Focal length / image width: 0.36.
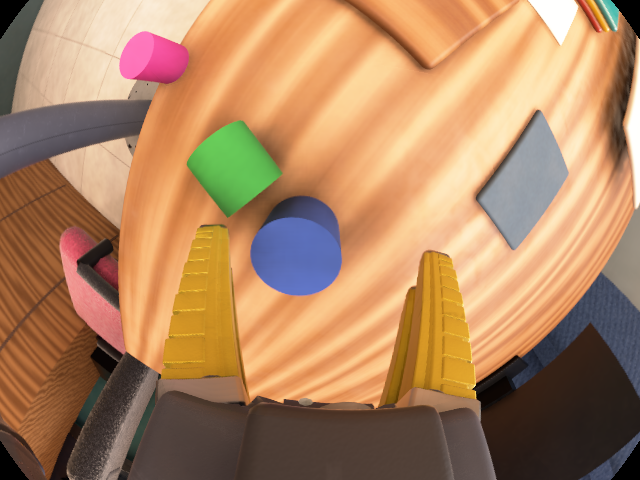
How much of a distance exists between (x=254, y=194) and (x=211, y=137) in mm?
43

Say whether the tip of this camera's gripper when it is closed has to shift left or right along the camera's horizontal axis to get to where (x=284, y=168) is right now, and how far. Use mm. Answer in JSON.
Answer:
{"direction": "left", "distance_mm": 29}

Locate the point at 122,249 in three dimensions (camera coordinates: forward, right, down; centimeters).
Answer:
(20.5, -24.2, 1.2)

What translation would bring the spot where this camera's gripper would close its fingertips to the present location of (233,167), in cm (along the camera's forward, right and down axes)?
(-2.8, -5.2, -5.8)

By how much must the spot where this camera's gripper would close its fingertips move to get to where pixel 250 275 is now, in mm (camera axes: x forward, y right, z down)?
(63, -69, 17)

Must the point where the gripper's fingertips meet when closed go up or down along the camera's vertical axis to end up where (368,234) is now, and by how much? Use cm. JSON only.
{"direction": "up", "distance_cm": 2.1}

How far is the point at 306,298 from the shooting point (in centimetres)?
21.9

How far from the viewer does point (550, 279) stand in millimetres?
204

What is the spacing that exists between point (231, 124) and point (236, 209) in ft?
0.17

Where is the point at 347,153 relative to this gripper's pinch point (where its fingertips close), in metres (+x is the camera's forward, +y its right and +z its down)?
(0.009, 0.017, -0.079)

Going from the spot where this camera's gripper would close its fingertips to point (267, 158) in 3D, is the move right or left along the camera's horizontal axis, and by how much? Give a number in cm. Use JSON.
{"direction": "left", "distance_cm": 3.5}

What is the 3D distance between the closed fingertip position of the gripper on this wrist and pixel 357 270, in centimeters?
6.4

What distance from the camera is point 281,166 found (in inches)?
6.35

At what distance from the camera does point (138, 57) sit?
0.08m

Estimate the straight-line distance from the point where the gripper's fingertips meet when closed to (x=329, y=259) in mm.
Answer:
6

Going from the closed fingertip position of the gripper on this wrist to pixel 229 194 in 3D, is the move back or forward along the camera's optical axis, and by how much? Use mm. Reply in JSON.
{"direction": "back", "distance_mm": 23}

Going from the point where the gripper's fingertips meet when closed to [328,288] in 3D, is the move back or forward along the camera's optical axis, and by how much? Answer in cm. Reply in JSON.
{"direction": "forward", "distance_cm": 6.6}

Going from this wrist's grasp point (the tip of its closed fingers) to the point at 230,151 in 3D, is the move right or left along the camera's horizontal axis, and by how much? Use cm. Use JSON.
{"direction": "left", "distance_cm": 5.3}

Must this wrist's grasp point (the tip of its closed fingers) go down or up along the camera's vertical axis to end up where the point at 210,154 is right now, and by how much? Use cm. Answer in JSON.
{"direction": "up", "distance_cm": 6.5}

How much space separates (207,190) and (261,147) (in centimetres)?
4.3
